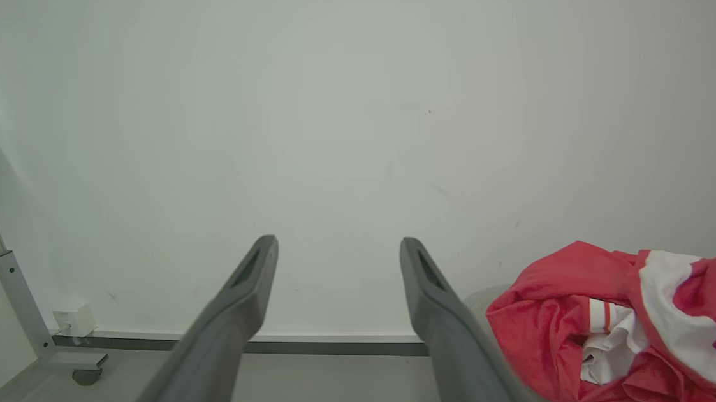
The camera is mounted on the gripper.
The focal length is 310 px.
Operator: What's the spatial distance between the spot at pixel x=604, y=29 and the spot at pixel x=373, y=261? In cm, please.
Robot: 61.7 cm
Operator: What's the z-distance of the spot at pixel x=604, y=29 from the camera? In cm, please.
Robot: 57.0 cm
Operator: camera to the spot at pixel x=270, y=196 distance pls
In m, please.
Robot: 0.710 m
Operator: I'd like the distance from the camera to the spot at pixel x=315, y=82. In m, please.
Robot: 0.640 m
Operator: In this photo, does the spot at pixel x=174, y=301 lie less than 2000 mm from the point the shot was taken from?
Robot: yes
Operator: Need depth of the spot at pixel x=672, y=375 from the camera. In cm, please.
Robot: 22.1 cm
